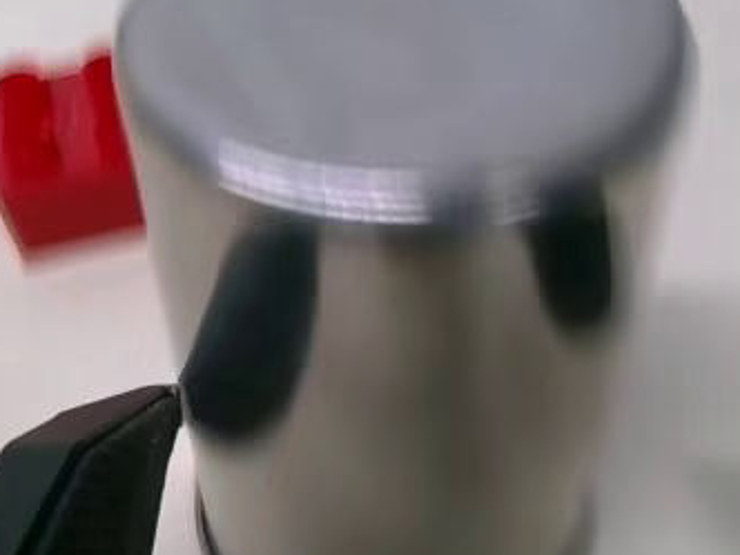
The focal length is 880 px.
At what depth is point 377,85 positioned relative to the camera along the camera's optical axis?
0.08 metres

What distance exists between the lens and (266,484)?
0.316ft

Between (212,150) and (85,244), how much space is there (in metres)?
0.10

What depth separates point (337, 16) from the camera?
0.09 meters

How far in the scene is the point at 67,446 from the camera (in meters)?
0.07

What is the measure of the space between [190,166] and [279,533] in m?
0.05

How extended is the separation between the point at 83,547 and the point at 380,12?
2.20 inches

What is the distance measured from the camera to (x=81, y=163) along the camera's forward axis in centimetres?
16.0

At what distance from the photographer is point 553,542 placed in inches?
4.39

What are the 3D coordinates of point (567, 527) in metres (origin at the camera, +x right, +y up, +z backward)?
(0.026, -0.033, -0.113)

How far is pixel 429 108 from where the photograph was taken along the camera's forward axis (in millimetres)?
78

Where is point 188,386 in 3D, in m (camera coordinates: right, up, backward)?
(-0.020, -0.012, -0.099)

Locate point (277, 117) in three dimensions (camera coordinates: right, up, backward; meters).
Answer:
(-0.008, 0.014, -0.077)

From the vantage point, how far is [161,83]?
0.08 m

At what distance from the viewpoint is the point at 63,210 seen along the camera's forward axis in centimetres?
16.2
